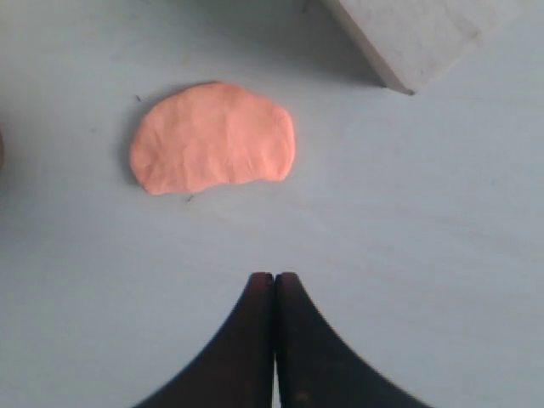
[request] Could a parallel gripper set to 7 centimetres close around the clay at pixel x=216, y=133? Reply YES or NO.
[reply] YES
